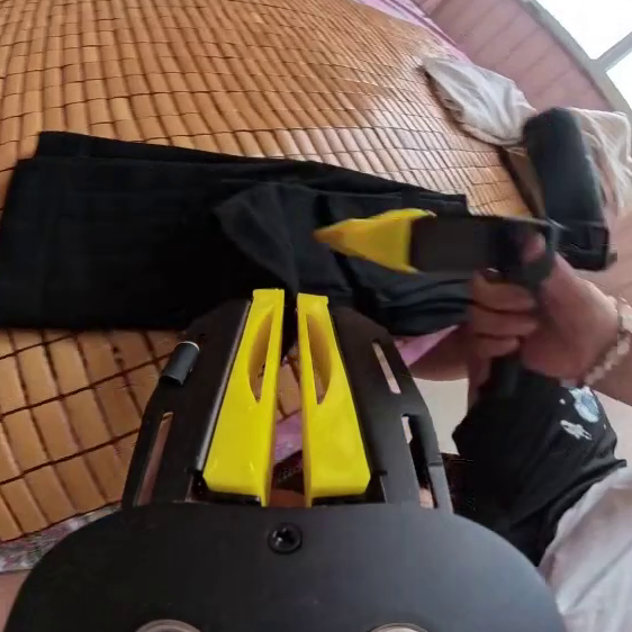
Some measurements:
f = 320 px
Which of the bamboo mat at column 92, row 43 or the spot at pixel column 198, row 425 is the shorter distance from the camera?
spot at pixel column 198, row 425
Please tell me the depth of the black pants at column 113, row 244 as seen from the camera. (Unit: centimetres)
20.0
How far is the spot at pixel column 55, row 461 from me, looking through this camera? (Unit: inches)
6.0
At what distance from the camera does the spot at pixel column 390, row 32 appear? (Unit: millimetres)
618
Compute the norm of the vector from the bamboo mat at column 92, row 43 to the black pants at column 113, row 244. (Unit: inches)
12.2
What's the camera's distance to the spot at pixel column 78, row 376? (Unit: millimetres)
175
